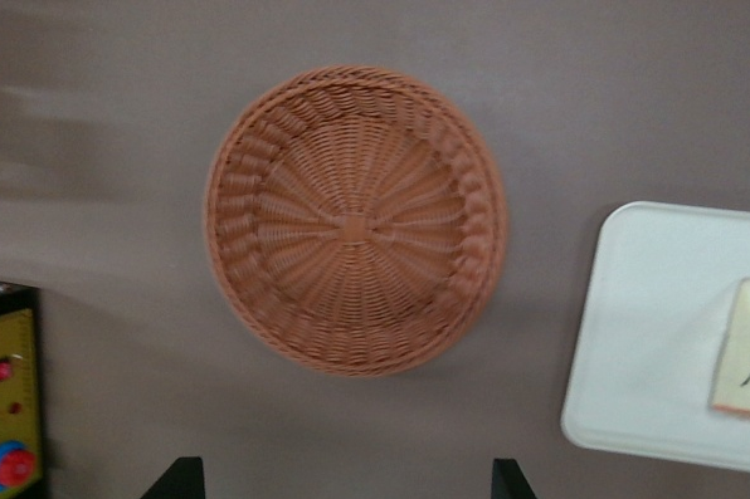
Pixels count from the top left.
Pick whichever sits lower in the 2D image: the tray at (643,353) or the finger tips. the finger tips
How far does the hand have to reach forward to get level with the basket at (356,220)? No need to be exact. 36 centimetres
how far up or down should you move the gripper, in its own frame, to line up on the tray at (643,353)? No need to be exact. down: 5 centimetres
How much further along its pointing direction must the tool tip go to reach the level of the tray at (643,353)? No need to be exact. 34 centimetres
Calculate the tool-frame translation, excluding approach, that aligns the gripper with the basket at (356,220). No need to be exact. left: 2 centimetres, up: 8 centimetres
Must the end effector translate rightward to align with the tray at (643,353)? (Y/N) Y
